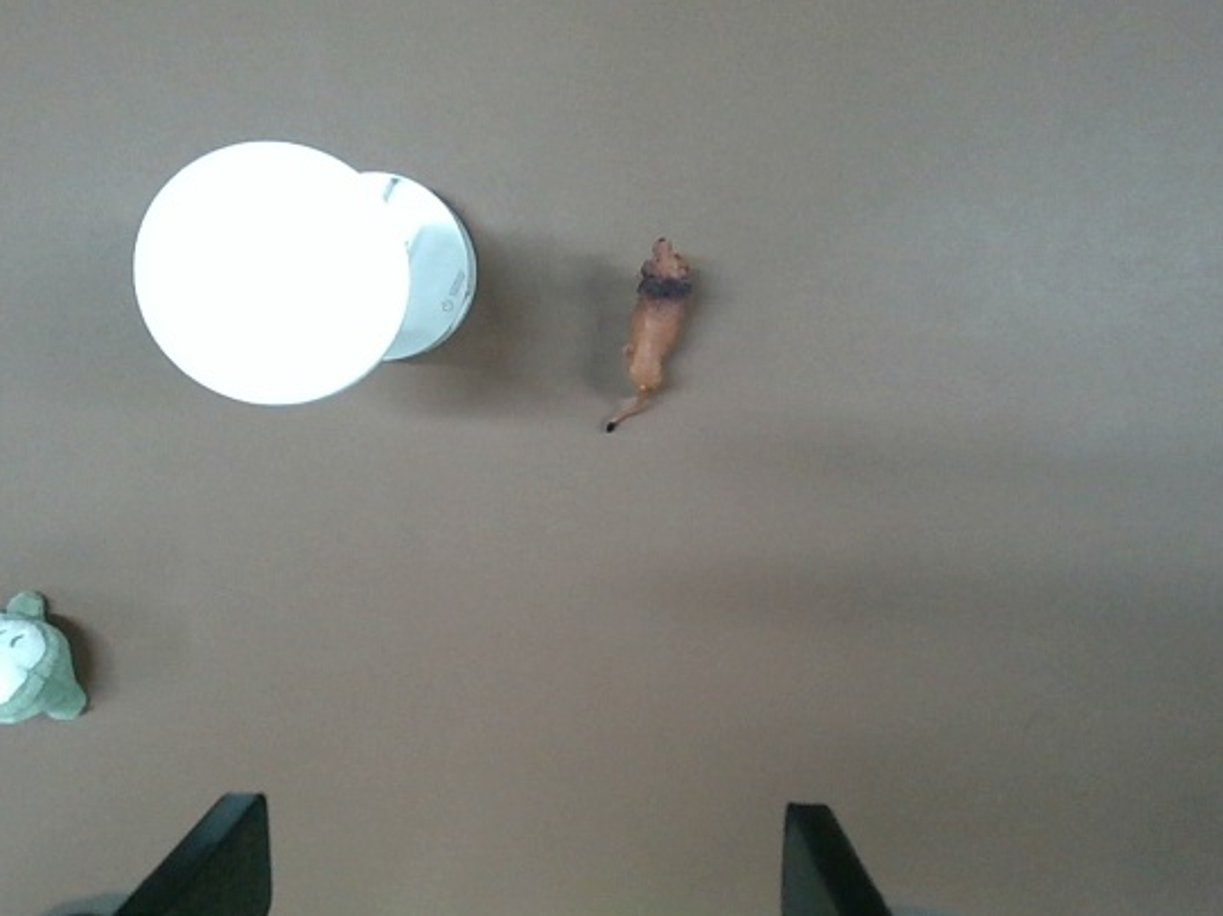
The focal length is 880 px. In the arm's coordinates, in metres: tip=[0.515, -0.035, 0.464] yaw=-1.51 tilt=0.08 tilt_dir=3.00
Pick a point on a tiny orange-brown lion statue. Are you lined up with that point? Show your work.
Tiny orange-brown lion statue: pixel (662, 292)
Going straight down, the gripper lands at: (578, 501)
Gap right in the image ≈ 0.056 m
Gap up in the image ≈ 0.139 m
Image right, in the arm's axes = (cos(yaw), sin(yaw)) = (cos(-1.51), sin(-1.51)) = (0.061, -0.998)
Image up, in the arm's axes = (-sin(yaw), cos(yaw)) = (0.998, 0.061)
Move = gap right * image right + gap up * image up = 0.056 * (0.061, -0.998) + 0.139 * (0.998, 0.061) = (0.142, -0.047) m
Goal = tip + move = (0.515, -0.035) + (0.142, -0.047) = (0.657, -0.082) m
Length of the move = sqrt(0.142^2 + (-0.047)^2) = 0.150 m
Lined up (within 0.02 m)? 0.150 >= 0.02, so no
